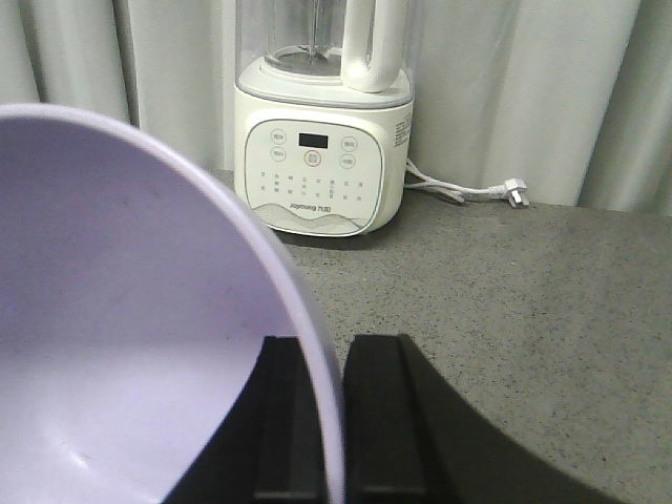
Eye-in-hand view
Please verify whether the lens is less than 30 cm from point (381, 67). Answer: no
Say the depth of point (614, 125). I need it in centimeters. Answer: I'd estimate 69.3 cm.
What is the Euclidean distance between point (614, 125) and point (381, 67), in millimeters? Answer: It comes to 366 mm.
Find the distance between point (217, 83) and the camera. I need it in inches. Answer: 28.5 in, roughly.
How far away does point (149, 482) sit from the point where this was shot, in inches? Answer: That's 6.1 in.
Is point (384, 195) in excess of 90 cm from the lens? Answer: no
